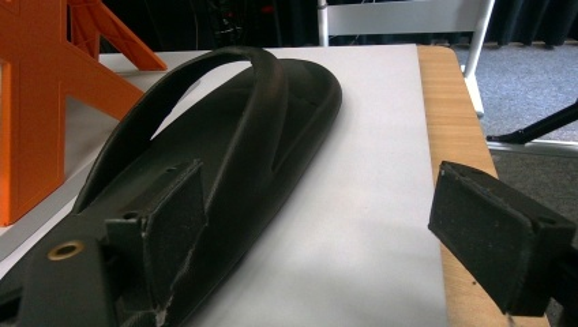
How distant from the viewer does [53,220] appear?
0.616ft

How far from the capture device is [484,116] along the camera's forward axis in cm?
126.7

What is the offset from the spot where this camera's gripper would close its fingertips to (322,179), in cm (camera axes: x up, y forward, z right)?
(-0.4, 7.8, 1.3)

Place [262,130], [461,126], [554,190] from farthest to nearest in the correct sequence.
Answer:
[554,190]
[461,126]
[262,130]

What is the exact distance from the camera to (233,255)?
0.14 metres

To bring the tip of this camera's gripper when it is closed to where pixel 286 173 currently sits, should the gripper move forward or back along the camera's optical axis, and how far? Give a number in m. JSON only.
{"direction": "forward", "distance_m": 0.051}

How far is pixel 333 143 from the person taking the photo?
8.57 inches

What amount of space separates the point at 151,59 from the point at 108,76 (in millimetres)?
133

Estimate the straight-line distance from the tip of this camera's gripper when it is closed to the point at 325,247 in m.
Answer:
0.05

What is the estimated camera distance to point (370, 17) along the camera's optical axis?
4.919 feet

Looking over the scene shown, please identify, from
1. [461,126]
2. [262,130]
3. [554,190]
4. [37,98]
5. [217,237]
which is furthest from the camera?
[554,190]

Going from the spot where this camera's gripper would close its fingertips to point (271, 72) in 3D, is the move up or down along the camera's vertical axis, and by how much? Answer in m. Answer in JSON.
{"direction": "up", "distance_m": 0.061}

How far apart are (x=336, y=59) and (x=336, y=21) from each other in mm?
1399

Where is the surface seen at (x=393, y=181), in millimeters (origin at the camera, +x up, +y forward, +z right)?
(-11, 181, 64)

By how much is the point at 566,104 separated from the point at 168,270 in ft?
5.70

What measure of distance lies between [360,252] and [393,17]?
5.254 feet

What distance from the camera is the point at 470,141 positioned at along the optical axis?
0.23 m

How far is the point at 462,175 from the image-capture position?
8.4 centimetres

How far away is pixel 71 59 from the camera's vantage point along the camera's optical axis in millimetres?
193

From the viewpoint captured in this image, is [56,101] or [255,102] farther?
[56,101]

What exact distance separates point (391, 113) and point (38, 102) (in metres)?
0.24

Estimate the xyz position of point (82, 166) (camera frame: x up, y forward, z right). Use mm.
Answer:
(-3, 211, -148)

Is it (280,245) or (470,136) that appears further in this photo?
(470,136)

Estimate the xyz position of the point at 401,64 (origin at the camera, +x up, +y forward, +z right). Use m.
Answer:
(0.104, 0.313, 0.120)

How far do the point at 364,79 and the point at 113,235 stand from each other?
27.5 cm

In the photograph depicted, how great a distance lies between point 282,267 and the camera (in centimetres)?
14.5
